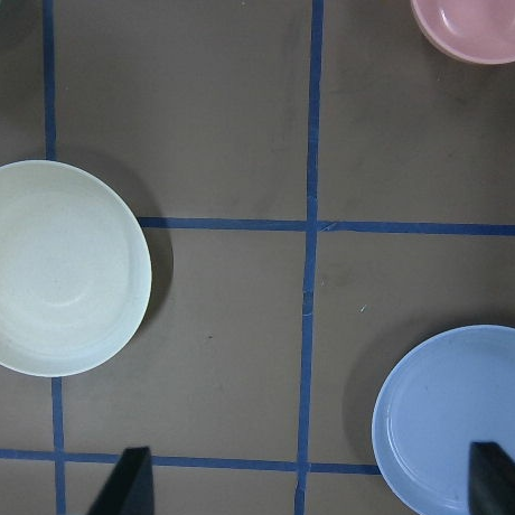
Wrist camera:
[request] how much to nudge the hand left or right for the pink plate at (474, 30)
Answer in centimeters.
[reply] Right by 16.5 centimeters
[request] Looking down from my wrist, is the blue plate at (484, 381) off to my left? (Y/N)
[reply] N
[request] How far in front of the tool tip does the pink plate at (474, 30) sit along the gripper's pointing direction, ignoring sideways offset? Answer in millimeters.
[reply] 318 millimeters
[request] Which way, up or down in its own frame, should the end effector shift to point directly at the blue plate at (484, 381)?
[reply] Down
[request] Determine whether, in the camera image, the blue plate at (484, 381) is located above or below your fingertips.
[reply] Above
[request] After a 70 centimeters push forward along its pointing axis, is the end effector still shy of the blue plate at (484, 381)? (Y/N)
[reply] N
